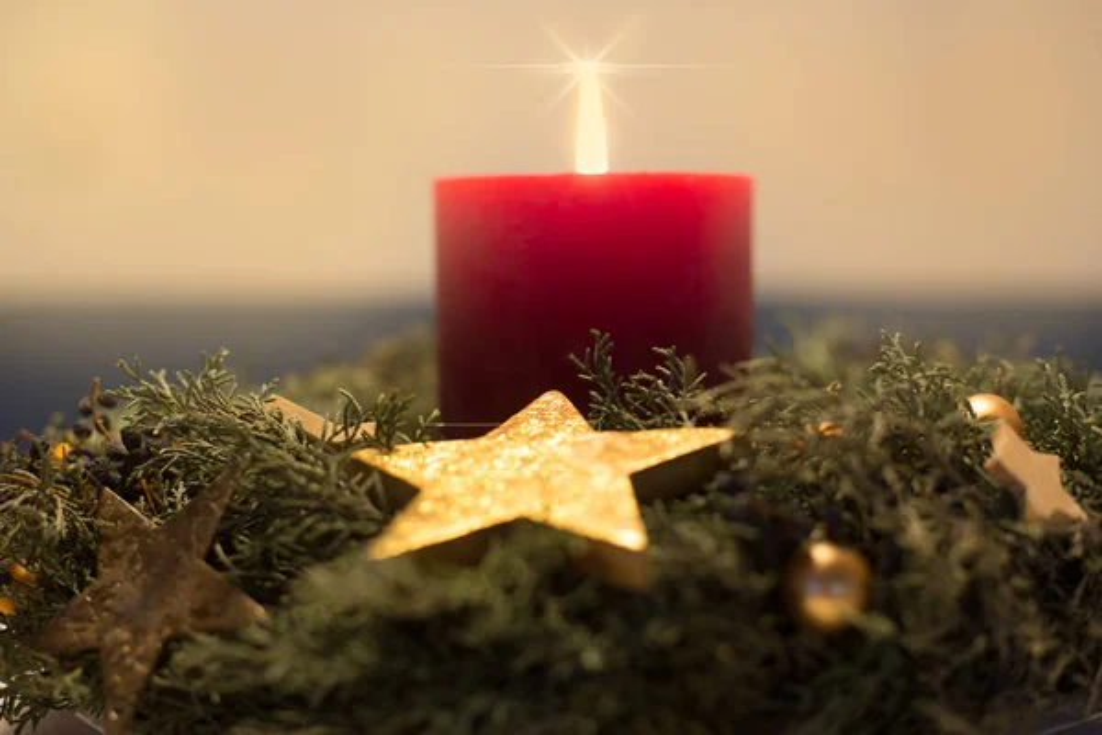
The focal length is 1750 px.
how wide would u say the gold bead at column 827, row 587 is

Approximately 15 mm.

how wide would u say the red candle is

Approximately 68 mm.

Which one is deeper in the image, the glittery gold star at column 544, row 484 or the red candle?

The red candle.

How long is the glittery gold star at column 544, row 484, measured along its longest visible side?

Approximately 67 mm.

